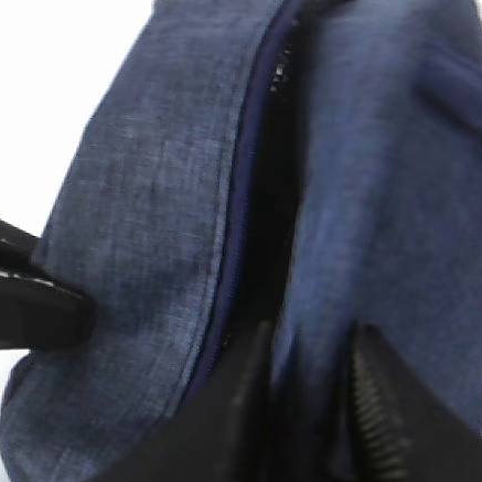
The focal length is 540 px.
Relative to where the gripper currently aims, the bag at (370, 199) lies 1.3 cm to the right and 3.7 cm up.
